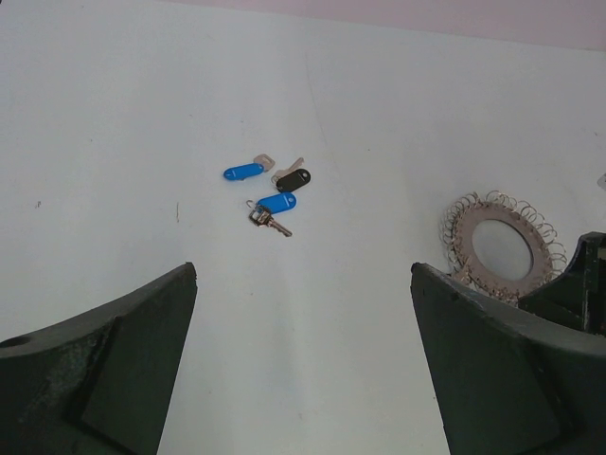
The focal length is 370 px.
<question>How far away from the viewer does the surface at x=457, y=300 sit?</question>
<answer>about 106 millimeters</answer>
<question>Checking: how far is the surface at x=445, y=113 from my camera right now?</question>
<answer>about 572 millimeters</answer>
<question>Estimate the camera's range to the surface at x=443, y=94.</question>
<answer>about 595 millimeters</answer>
